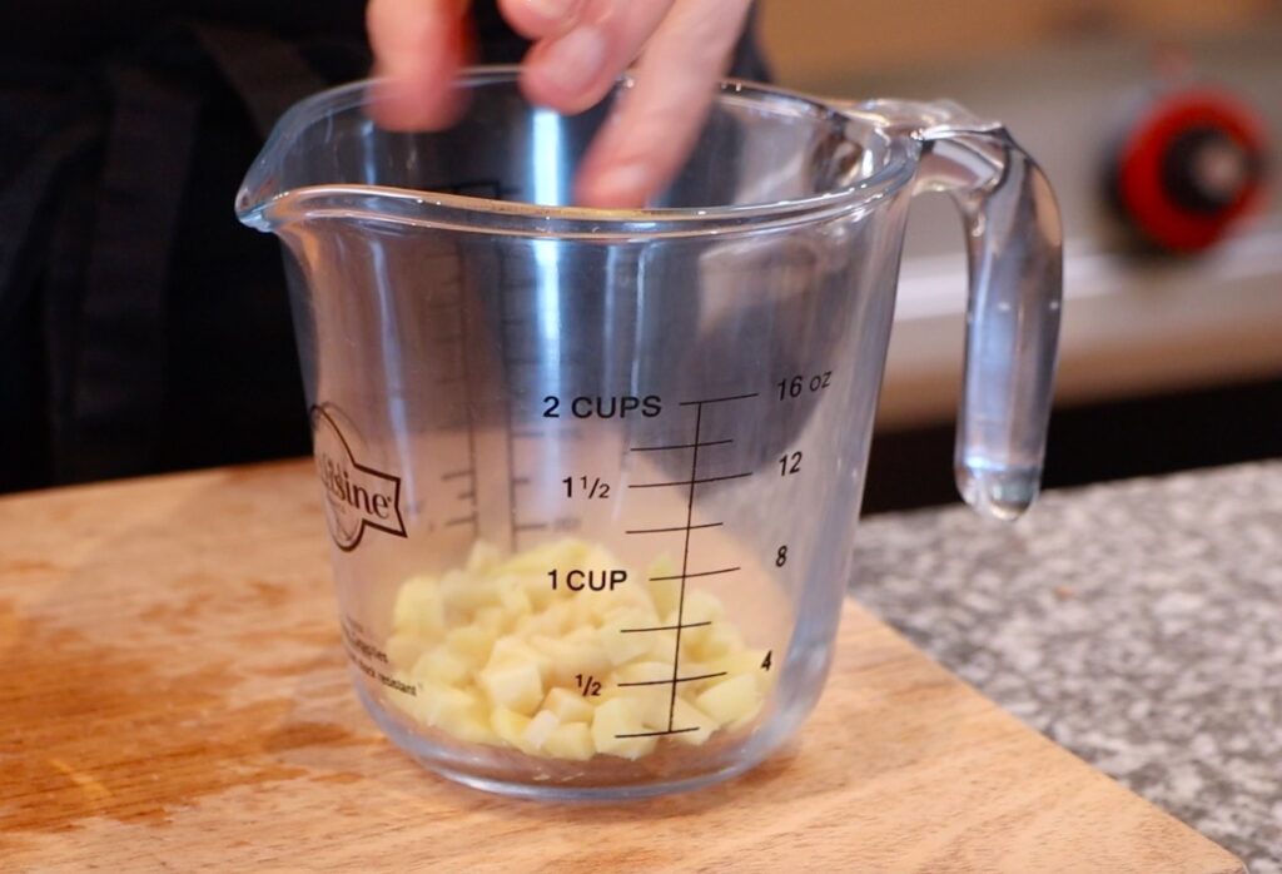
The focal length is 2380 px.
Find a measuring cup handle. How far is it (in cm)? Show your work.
Position in the image: (994, 293)
Edge pixels: (963, 109), (1020, 512)
Apparent size = sqrt((1020 - 963)^2 + (512 - 109)^2) = 407 px
Physical size ≈ 7.4 cm
Distance = focal length * physical size / apparent size = 2380 * 7.4 / 407 = 43.3 cm
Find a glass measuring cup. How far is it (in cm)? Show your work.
Position in the image: (629, 415)
Edge pixels: (339, 600), (1019, 152)
Apparent size = sqrt((1019 - 339)^2 + (600 - 152)^2) = 814 px
Physical size ≈ 14.2 cm
Distance = focal length * physical size / apparent size = 2380 * 14.2 / 814 = 41.5 cm
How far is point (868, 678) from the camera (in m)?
0.467
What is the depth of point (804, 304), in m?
0.407
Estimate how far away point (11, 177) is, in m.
0.558
